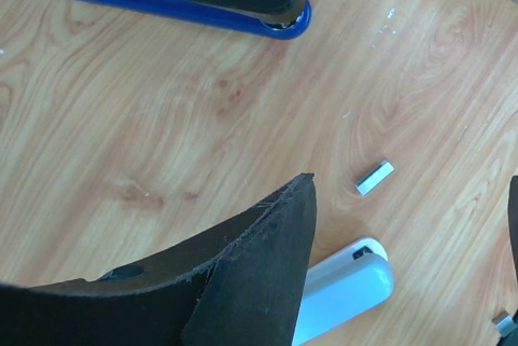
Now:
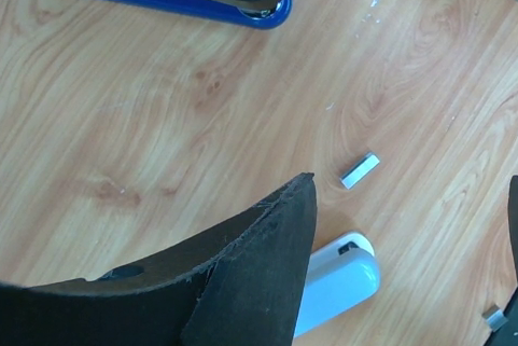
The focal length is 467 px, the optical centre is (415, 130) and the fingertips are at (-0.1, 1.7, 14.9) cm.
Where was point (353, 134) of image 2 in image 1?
[369, 142]
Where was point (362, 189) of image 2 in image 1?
[376, 195]
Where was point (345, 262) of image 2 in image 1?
[359, 267]
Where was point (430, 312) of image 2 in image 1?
[441, 316]
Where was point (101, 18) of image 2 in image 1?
[130, 28]
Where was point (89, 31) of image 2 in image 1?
[119, 41]
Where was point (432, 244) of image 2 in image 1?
[444, 249]
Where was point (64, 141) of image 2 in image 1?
[92, 146]
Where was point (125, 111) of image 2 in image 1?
[151, 117]
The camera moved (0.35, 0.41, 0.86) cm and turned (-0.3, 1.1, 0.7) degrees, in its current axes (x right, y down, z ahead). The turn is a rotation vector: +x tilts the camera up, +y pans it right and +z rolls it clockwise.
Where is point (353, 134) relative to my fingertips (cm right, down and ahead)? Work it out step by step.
Match in image 1: (369, 142)
Lens distortion: small
Without the rotation = (369, 142) rotated by (0.3, -1.1, -0.7) degrees = (360, 140)
Shift in x = 360 − 353 = 7 px, too small to triangulate
Depth ≈ 32.8 cm
Right of the camera = (x − centre x) × depth ÷ focal length = (353 − 415) × 32.8 ÷ 467 = -4.4 cm
Down from the camera = (y − centre y) × depth ÷ focal length = (134 − 130) × 32.8 ÷ 467 = 0.3 cm
From the fingertips = (right, down, depth) − fingertips = (-4.4, 0.3, 32.8) − (-0.1, 1.7, 14.9) = (-4.3, -1.4, 17.9) cm
Would the fingertips close on that exact spot? no
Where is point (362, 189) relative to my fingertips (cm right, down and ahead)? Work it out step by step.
Match in image 1: (376, 195)
Lens distortion: small
Without the rotation = (376, 195) rotated by (0.3, -1.1, -0.7) degrees = (368, 193)
Shift in x = 368 − 362 = 6 px, too small to triangulate
Depth ≈ 33.2 cm
Right of the camera = (x − centre x) × depth ÷ focal length = (362 − 415) × 33.2 ÷ 467 = -3.8 cm
Down from the camera = (y − centre y) × depth ÷ focal length = (189 − 130) × 33.2 ÷ 467 = 4.2 cm
From the fingertips = (right, down, depth) − fingertips = (-3.8, 4.2, 33.2) − (-0.1, 1.7, 14.9) = (-3.7, 2.5, 18.3) cm
Would the fingertips close on that exact spot? no
